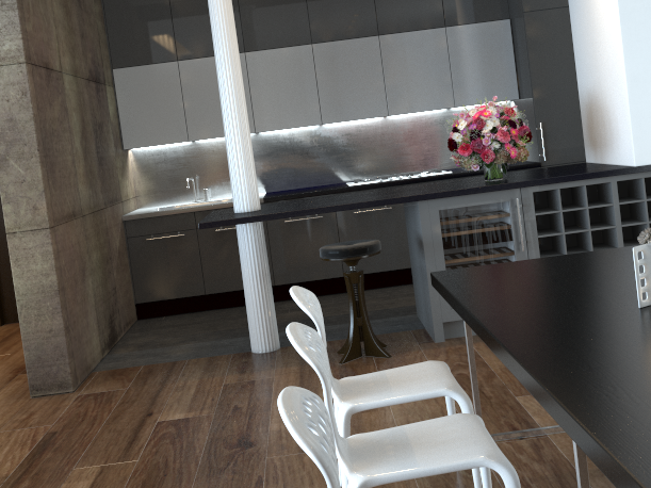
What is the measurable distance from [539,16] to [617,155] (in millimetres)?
2266

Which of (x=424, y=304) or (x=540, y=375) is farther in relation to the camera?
(x=424, y=304)

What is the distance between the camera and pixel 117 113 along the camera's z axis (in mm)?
8322

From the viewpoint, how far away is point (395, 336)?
6270 mm

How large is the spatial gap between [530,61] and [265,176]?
261 centimetres

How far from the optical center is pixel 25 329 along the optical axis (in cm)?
580

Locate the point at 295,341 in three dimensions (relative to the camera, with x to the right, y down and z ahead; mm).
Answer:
(-82, 268, 2624)

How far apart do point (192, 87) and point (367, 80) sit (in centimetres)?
155

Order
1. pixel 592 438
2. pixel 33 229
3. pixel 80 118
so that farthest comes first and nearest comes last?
pixel 80 118
pixel 33 229
pixel 592 438

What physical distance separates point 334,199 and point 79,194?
180 centimetres

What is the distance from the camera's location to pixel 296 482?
387 centimetres

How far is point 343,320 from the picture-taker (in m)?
7.02

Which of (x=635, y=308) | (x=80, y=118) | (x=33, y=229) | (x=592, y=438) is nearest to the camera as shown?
(x=592, y=438)

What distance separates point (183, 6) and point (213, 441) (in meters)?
4.84

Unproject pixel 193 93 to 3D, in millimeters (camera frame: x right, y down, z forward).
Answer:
(-1173, -1339, 8320)

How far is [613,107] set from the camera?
6.05 meters

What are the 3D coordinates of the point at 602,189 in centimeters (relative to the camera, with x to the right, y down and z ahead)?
(177, -35, 606)

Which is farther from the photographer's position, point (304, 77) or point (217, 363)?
point (304, 77)

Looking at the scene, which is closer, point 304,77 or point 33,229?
point 33,229

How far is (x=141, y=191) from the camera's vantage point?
8773 millimetres

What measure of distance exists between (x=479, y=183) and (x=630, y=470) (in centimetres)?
447

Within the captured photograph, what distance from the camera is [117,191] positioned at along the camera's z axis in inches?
313

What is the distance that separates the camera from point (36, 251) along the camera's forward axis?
5.75 meters
